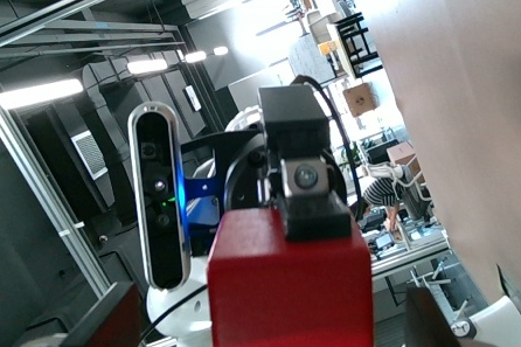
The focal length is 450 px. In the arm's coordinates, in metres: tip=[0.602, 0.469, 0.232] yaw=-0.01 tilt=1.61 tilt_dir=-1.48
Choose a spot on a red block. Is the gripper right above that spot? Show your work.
Red block: at (292, 317)
Spot straight below the gripper: (276, 296)
Error right in the picture ~ 0.014 m
Error up in the picture ~ -0.005 m
Picture right, in the arm's axes = (cos(yaw), sin(yaw)) = (cos(-0.01), sin(-0.01)) = (1.000, -0.010)
Picture up, in the arm's axes = (-sin(yaw), cos(yaw)) = (0.010, 1.000)
Move = error right * picture right + error up * picture up = 0.014 * (1.000, -0.010) + (-0.005) * (0.010, 1.000) = (0.014, -0.005) m
Goal = tip + move = (0.602, 0.469) + (0.014, -0.005) = (0.616, 0.464) m
Distance to move = sqrt(0.014**2 + (-0.005)**2) = 0.015 m
Lined up (within 0.02 m)? 0.015 < 0.02, so yes
